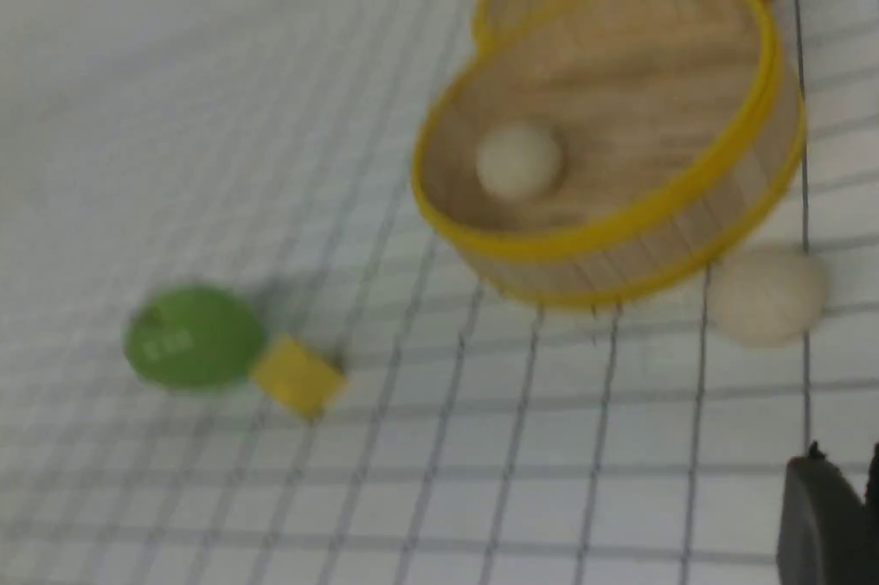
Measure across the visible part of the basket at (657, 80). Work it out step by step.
Physical size ≈ 22.4 cm
Edge pixels: (413, 153), (801, 153)
Size in pixels = 801 - 413 = 388 px
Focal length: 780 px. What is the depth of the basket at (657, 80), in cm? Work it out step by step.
Distance = focal length × physical size / size in pixels = 780 × 22.4 / 388 = 45.0 cm
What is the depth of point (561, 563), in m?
0.36
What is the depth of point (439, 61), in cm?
65.1
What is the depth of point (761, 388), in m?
0.36
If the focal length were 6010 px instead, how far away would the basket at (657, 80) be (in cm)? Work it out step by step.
Distance = focal length × physical size / size in pixels = 6010 × 22.4 / 388 = 347.0 cm
